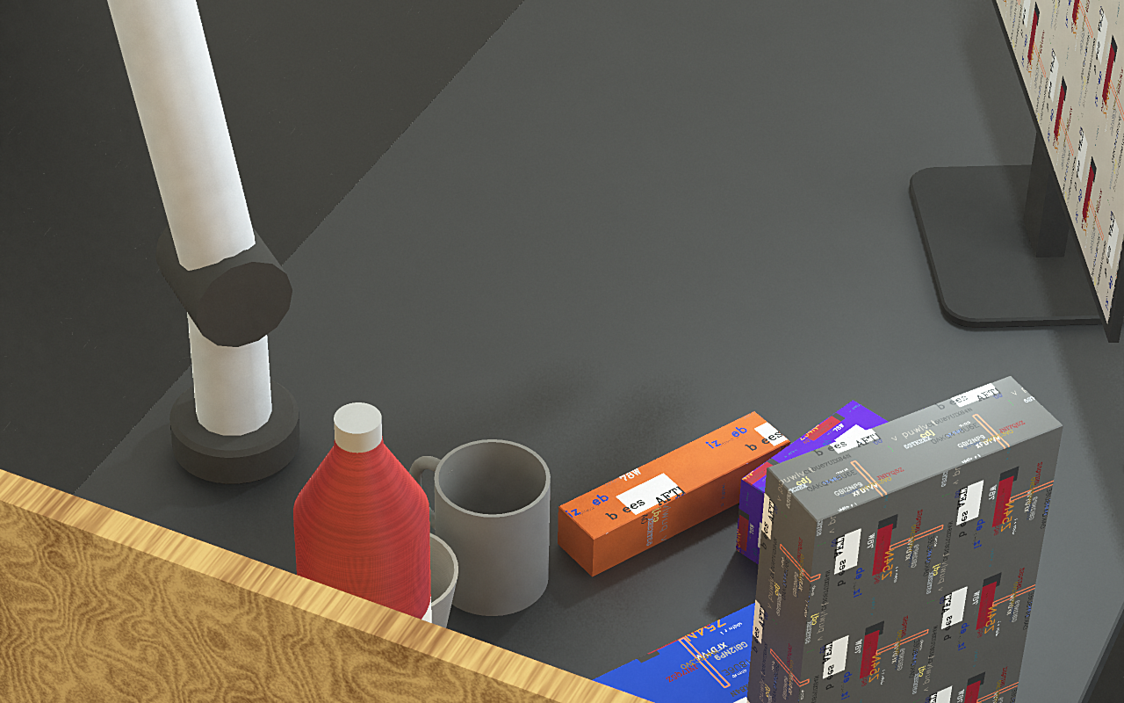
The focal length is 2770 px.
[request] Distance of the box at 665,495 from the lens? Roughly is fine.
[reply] about 7 ft
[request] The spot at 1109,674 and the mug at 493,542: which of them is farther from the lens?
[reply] the spot at 1109,674
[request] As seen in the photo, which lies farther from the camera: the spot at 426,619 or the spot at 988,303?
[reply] the spot at 988,303
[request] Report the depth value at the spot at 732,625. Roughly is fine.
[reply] about 7 ft
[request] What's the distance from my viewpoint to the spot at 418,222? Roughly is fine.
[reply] about 8 ft
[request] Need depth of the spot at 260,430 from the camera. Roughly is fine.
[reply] about 7 ft
